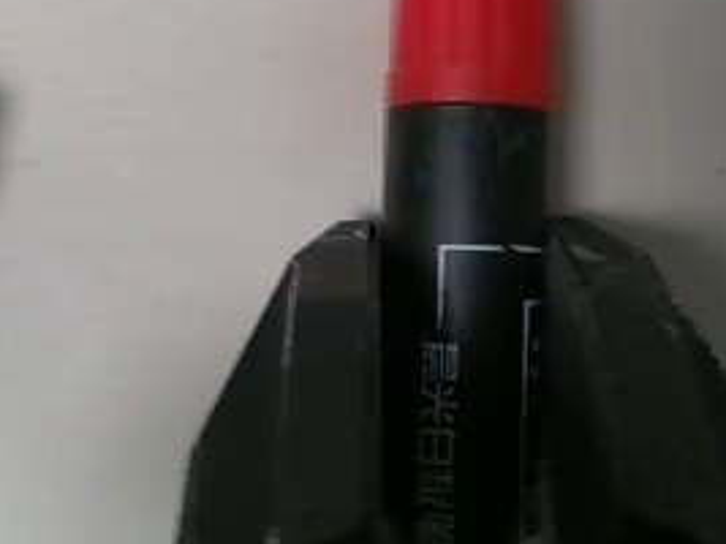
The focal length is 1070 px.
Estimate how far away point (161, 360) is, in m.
0.12
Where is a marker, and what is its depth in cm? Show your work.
Location: (471, 74)
Opposite edges: (385, 255), (543, 259)
Apparent size = √((543 - 385)² + (259 - 255)²) = 158 px
True size ≈ 1.6 cm
Distance = focal length × true size / apparent size = 1070 × 1.6 / 158 = 10.8 cm
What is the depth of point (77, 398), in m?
0.12
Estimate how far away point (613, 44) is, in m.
0.12
